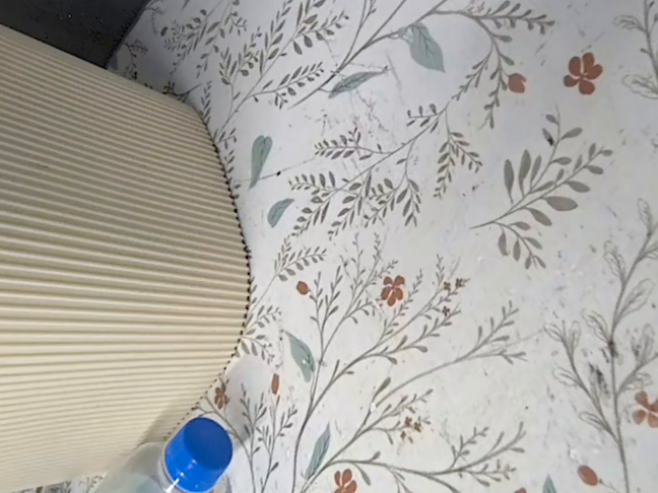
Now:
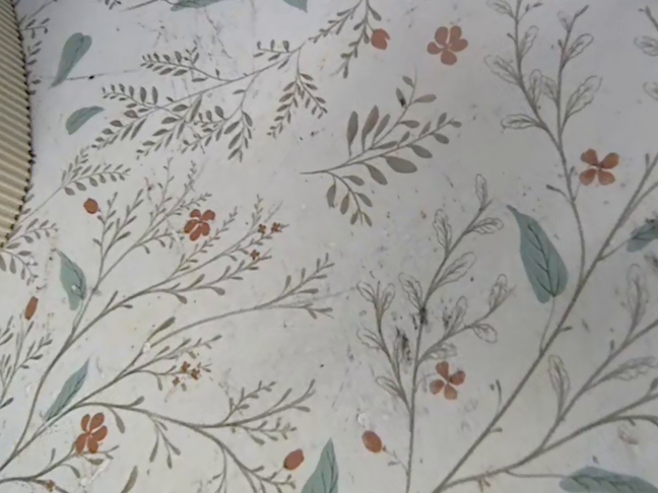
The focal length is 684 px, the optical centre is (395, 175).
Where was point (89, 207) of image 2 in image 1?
[301, 289]
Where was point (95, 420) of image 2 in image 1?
[345, 475]
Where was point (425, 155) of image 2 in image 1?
[583, 189]
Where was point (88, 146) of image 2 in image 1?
[289, 235]
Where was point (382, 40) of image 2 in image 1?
[519, 83]
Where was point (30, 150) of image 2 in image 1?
[245, 247]
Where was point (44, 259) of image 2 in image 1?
[276, 340]
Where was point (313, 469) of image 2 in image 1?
out of view
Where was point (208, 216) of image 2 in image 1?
[399, 281]
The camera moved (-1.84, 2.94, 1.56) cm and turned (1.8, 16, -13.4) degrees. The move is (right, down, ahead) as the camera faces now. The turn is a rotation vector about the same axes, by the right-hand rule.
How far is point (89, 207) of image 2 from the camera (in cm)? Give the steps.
Match in image 1: (301, 289)
Lens distortion: small, but non-square pixels can throw off triangulation
Estimated depth ≈ 32.1 cm
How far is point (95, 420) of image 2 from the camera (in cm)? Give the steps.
Match in image 1: (345, 475)
Lens distortion: small, but non-square pixels can throw off triangulation
Estimated depth ≈ 28.1 cm
